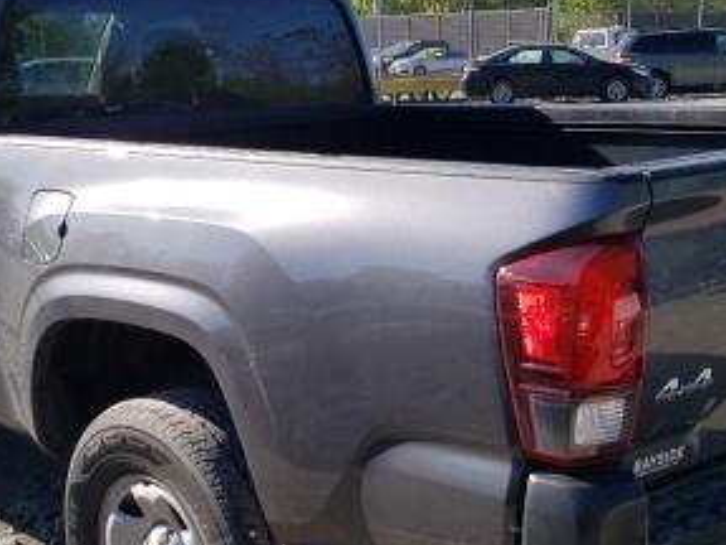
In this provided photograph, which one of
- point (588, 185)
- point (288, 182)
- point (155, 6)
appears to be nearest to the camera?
point (588, 185)

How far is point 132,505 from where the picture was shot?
3313mm

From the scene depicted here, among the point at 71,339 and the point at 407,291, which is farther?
the point at 71,339

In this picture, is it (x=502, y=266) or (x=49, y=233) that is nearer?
(x=502, y=266)

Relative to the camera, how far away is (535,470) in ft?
8.02

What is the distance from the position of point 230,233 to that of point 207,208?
0.37ft

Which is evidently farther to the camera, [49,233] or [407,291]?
[49,233]

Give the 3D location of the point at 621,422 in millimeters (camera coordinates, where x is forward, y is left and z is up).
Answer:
(2434, -489, -284)

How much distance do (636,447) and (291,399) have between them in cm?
73

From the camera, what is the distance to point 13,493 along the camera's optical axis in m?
4.82

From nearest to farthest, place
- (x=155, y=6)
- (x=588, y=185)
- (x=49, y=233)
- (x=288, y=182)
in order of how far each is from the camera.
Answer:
(x=588, y=185), (x=288, y=182), (x=49, y=233), (x=155, y=6)

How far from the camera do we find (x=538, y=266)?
2365 millimetres

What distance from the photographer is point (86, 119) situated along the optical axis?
13.5ft

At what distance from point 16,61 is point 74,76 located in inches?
8.1

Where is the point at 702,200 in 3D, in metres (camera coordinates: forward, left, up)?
(2.51, -0.65, 0.14)

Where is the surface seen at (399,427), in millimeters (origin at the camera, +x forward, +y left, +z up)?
(2587, -74, -313)

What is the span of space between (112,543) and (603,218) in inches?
65.7

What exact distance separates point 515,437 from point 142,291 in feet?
3.47

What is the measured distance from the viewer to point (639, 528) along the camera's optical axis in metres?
2.41

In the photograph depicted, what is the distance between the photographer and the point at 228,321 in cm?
284

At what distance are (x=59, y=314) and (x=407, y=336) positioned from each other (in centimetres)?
116

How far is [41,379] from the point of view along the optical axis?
350cm

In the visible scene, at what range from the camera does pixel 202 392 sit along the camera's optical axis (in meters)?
3.15
